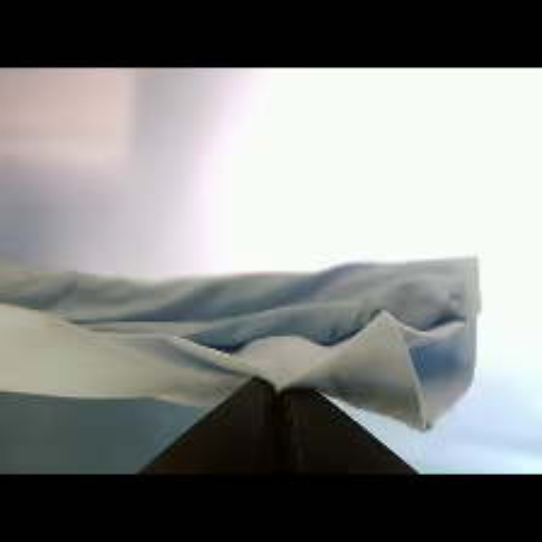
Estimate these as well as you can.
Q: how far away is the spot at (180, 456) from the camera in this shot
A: 10.5 centimeters
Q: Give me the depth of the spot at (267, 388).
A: 14.6 centimeters
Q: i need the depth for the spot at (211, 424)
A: 12.1 centimeters
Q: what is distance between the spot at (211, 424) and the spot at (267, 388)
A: 2.9 centimeters
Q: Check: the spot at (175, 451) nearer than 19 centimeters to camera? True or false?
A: true
